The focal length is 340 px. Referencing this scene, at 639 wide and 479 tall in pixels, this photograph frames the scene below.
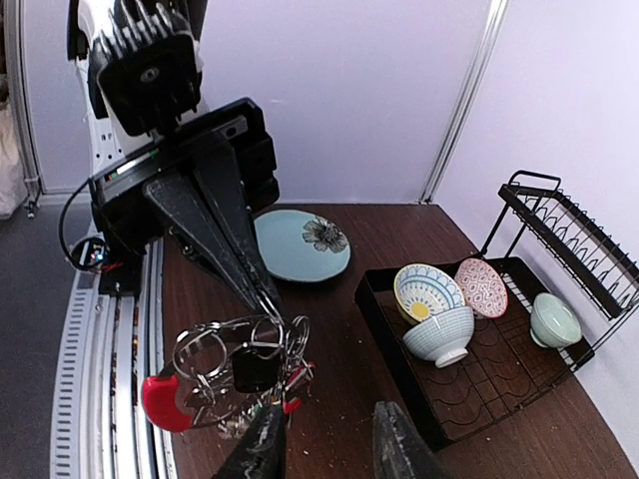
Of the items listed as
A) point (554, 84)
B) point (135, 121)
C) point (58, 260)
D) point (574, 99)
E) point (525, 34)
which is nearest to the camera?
point (135, 121)

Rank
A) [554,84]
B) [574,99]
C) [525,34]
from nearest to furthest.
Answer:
[574,99] < [554,84] < [525,34]

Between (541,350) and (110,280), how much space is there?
764mm

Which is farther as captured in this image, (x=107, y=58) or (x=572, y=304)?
(x=572, y=304)

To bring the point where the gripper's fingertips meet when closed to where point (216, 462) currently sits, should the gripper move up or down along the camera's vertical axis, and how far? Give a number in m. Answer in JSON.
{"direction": "down", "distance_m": 0.202}

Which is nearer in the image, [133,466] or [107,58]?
[107,58]

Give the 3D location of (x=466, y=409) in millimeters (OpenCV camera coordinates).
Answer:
(202, 246, 408)

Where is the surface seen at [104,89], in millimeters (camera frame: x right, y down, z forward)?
(-72, -48, 87)

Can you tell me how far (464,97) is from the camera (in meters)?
0.775

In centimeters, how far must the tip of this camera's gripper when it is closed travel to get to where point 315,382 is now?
36.3

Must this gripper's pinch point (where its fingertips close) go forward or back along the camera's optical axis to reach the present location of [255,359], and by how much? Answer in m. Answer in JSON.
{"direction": "forward", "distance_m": 0.037}

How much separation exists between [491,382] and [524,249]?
13.55 inches

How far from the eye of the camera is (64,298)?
0.410m

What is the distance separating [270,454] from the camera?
70 millimetres

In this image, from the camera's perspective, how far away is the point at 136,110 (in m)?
0.106

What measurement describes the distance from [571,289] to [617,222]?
0.552ft

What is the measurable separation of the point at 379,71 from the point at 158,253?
0.593m

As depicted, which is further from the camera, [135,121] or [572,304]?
[572,304]

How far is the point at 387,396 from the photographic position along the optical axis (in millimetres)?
428

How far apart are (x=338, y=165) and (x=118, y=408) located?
2.252ft

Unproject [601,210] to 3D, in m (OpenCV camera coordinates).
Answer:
(0.518, -0.049, 0.484)

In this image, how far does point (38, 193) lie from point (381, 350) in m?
0.757

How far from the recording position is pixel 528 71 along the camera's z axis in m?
0.603

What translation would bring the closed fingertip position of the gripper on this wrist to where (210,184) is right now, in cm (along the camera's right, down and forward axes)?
(-5.2, -7.8, 5.1)

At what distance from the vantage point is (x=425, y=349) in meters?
0.427

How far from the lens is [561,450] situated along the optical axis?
0.377 meters

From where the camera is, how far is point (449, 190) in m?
0.883
